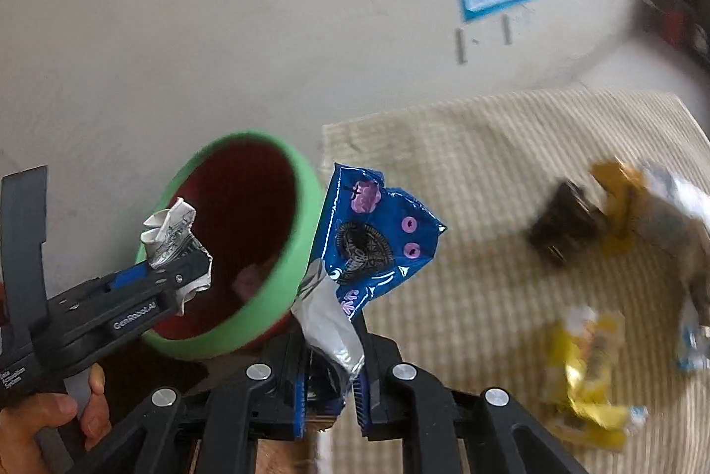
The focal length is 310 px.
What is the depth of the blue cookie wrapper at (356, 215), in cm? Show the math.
True size ≈ 5.1 cm
Opposite edges: (330, 179), (403, 281)
Apparent size = √((403 - 330)² + (281 - 179)²) = 125 px
Distance from the camera = focal length · true size / apparent size = 310 · 5.1 / 125 = 12.6 cm
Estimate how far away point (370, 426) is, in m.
0.063
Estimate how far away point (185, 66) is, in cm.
33.1
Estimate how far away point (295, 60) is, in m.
0.399
